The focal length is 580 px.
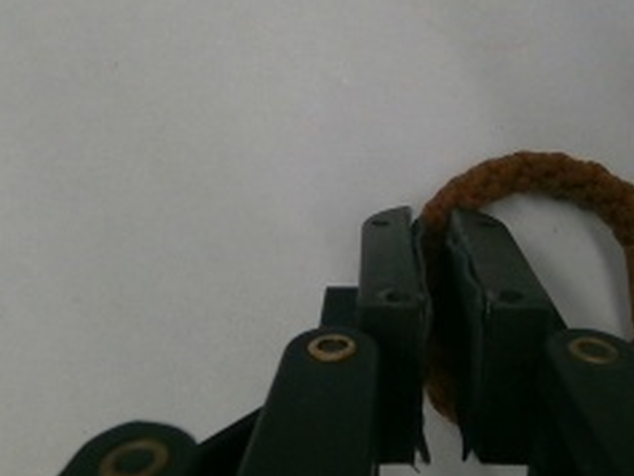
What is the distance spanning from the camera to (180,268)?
0.122 m

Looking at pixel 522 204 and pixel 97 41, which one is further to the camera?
pixel 97 41

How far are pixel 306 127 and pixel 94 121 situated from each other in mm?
47

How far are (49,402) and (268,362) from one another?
0.046 m

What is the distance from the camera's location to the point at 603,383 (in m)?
0.059

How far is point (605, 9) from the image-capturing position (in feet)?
0.365

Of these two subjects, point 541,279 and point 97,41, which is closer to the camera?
point 541,279

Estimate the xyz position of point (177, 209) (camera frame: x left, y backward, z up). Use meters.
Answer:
(0.028, -0.124, 0.006)

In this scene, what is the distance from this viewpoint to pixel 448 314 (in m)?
0.084

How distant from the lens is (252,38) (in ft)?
0.409

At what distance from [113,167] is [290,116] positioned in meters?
0.039

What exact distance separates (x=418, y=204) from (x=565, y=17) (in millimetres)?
50

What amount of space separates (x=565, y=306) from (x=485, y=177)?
0.029 metres

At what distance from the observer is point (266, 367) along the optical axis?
0.117 metres

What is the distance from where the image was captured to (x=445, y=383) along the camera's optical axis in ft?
0.280

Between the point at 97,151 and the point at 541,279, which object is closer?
the point at 541,279

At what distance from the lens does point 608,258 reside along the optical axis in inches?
4.19

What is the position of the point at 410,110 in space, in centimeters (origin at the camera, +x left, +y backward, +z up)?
(-1.9, -11.7, 2.6)

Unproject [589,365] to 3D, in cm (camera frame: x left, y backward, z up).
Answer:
(-3.0, -6.2, -1.4)

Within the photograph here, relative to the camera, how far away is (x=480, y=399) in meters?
0.071
